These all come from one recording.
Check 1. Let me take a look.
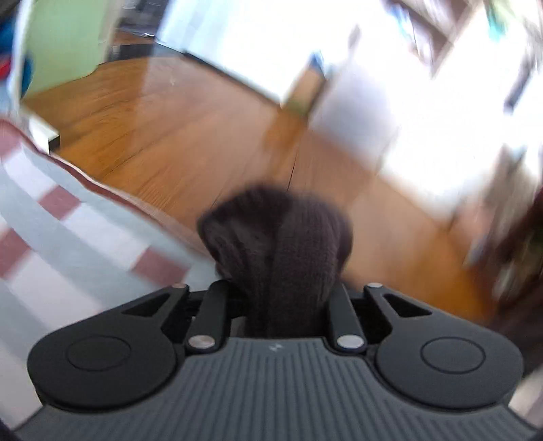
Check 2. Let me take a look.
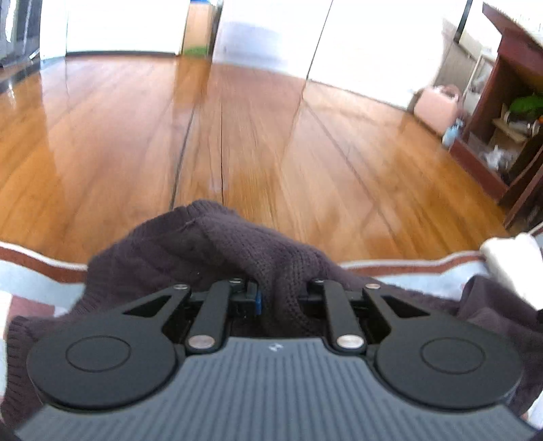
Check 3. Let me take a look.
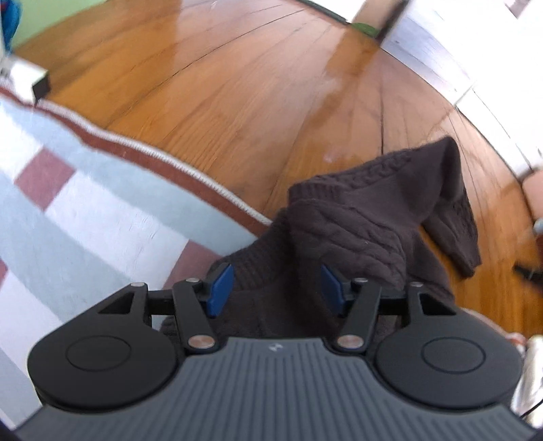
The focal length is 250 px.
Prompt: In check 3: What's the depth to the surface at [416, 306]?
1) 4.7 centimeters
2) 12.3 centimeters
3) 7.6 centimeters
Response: 3

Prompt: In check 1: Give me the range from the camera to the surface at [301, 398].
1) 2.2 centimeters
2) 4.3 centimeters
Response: 2

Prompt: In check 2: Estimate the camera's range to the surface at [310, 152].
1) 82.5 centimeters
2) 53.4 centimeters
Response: 2

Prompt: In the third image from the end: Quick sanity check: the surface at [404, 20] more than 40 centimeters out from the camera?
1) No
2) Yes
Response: 2

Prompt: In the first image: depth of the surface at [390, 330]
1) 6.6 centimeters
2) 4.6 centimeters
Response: 1

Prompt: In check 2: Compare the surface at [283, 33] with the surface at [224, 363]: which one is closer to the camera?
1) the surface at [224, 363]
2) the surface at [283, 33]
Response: 1

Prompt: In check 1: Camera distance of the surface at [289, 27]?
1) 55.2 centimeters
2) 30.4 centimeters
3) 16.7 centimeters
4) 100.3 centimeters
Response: 4

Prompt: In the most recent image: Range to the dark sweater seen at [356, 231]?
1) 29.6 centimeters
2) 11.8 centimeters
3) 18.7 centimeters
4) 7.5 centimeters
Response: 3

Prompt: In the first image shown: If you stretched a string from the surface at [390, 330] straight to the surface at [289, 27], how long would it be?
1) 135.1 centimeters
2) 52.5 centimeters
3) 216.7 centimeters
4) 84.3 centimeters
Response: 1

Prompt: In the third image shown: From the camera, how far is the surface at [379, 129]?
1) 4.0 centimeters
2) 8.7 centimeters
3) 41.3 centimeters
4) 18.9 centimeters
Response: 3

